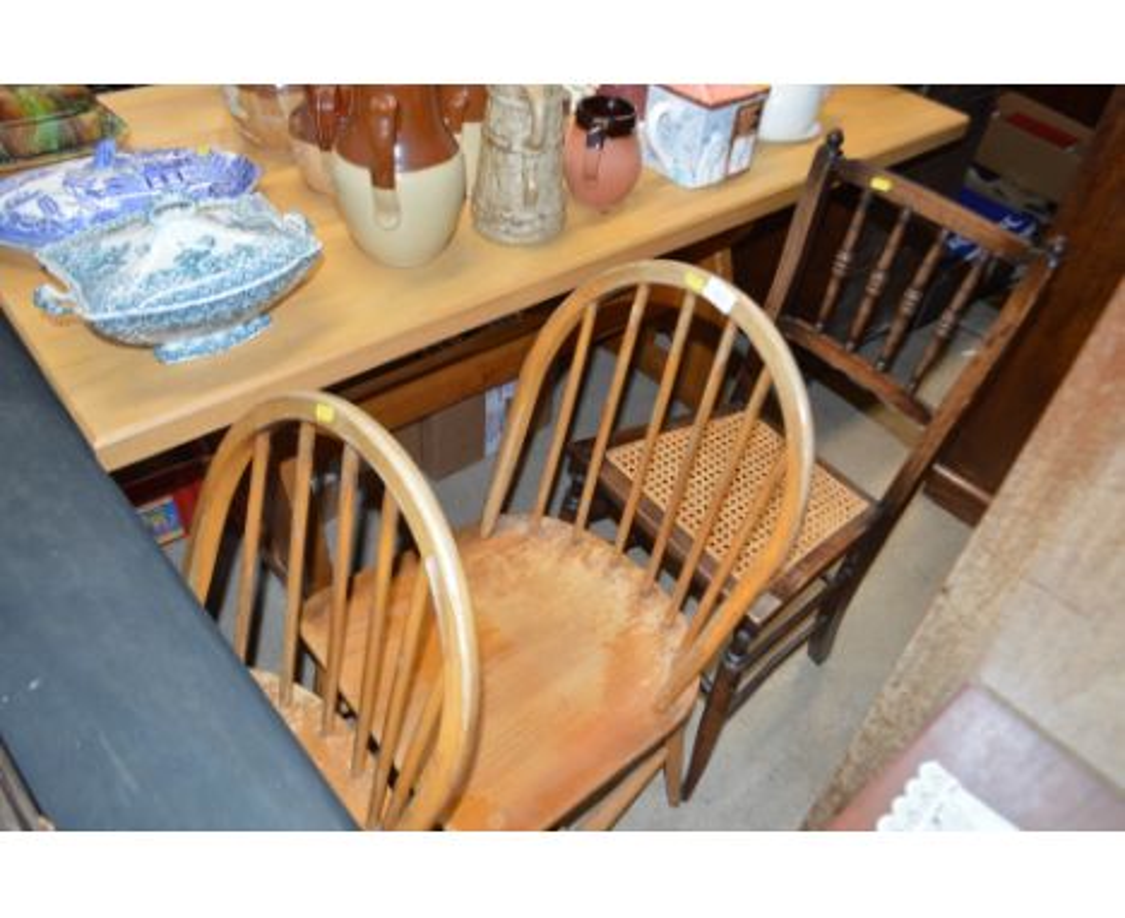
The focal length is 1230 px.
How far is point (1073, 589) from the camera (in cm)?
92.8
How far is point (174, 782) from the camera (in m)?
1.065
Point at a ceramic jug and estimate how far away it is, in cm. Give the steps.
Location: (397, 174)
Edge pixels: (388, 87), (409, 265)
Span in pixels = sqrt((409 - 388)^2 + (265 - 87)^2) = 179 px
Physical span: about 19.8 cm
Depth = focal length * physical span / span in pixels = 1230 * 19.8 / 179 = 136.1 cm
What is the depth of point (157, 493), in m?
1.879
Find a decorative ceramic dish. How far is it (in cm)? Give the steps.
Location: (181, 275)
Edge pixels: (34, 296), (318, 253)
Span in pixels = sqrt((318 - 34)^2 + (296 - 253)^2) = 287 px
Physical span: about 30.8 cm
Depth = focal length * physical span / span in pixels = 1230 * 30.8 / 287 = 132.0 cm
